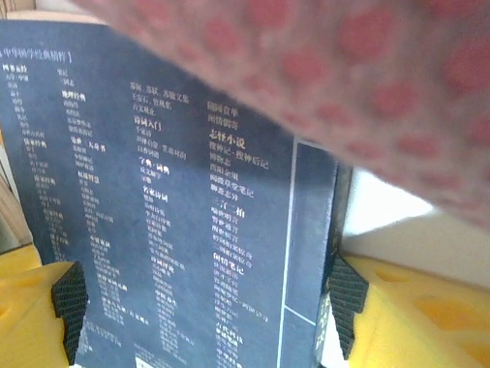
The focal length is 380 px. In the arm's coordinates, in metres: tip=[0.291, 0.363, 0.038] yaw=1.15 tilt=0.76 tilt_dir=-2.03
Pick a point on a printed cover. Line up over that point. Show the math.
Printed cover: at (179, 193)
Where the gripper would land: (242, 251)
Gap right in the picture ~ -0.021 m
Gap up in the picture ~ 0.010 m
Picture right, in the arm's axes = (cos(yaw), sin(yaw)) = (cos(1.15), sin(1.15)) = (0.408, 0.913)
Picture up, in the arm's axes = (-sin(yaw), cos(yaw)) = (-0.913, 0.408)
Move = gap right * picture right + gap up * picture up = -0.021 * (0.408, 0.913) + 0.010 * (-0.913, 0.408) = (-0.018, -0.015) m
New position = tip + move = (0.291, 0.363) + (-0.018, -0.015) = (0.273, 0.348) m
Distance to move = sqrt((-0.018)**2 + (-0.015)**2) = 0.023 m
Lined up to begin with (within 0.02 m)? 0.023 >= 0.02, so no
